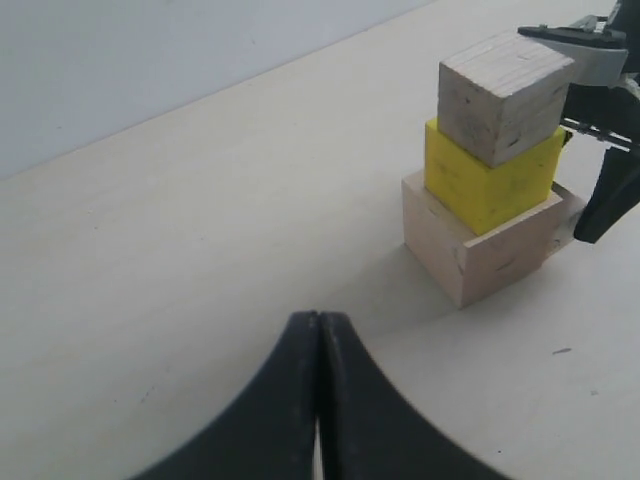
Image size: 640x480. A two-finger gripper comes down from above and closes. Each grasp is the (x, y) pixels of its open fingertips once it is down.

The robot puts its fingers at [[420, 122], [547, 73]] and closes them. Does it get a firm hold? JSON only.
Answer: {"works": true}

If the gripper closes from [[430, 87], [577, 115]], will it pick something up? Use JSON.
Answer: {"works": true}

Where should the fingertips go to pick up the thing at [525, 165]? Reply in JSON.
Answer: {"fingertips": [[420, 90], [575, 97]]}

